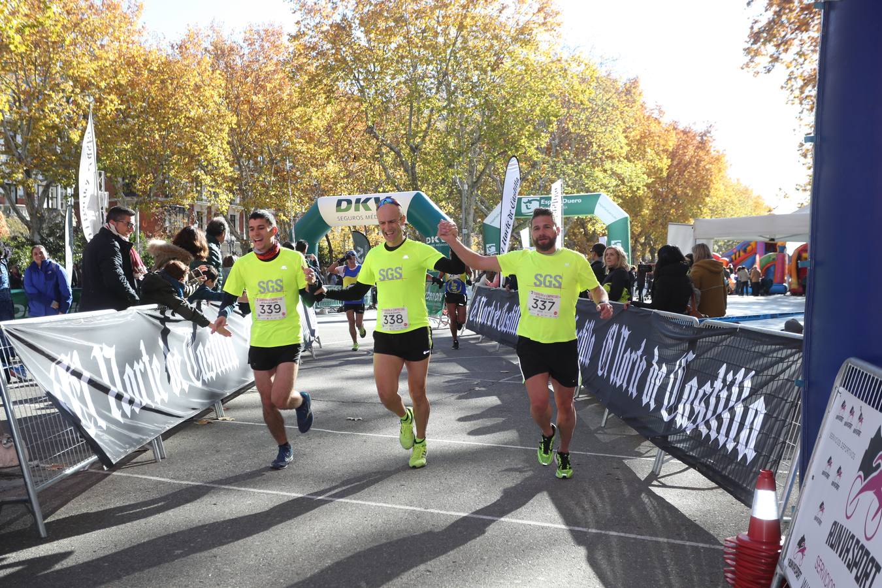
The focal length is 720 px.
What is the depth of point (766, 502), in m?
2.613
